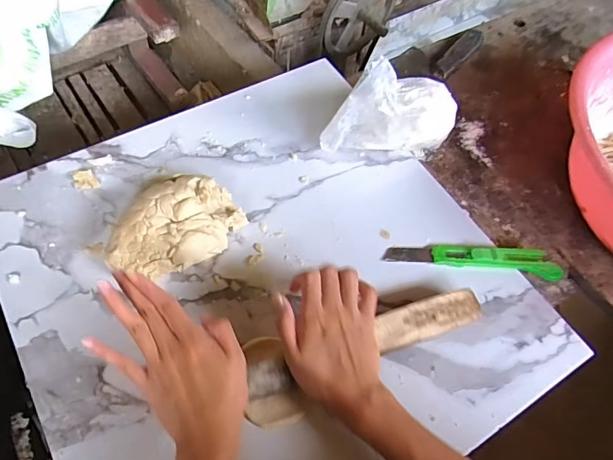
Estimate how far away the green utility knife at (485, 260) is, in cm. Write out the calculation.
Edges: (385, 251), (565, 272)
Physical span across the view ≈ 20.2 cm
Span in pixels = √((565 - 385)² + (272 - 251)²) = 181 px
Focal length ≈ 430 px
Depth = focal length × physical span / span in pixels = 430 × 20.2 / 181 = 48.0 cm
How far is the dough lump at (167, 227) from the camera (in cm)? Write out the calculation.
Edges: (108, 265), (240, 208)
Physical span across the view ≈ 15.1 cm
Span in pixels = √((240 - 108)² + (265 - 208)²) = 144 px
Depth = focal length × physical span / span in pixels = 430 × 15.1 / 144 = 45.1 cm
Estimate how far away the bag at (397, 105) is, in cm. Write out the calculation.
Edges: (328, 124), (455, 123)
Physical span across the view ≈ 14.8 cm
Span in pixels = √((455 - 328)² + (124 - 123)²) = 127 px
Depth = focal length × physical span / span in pixels = 430 × 14.8 / 127 = 50.1 cm
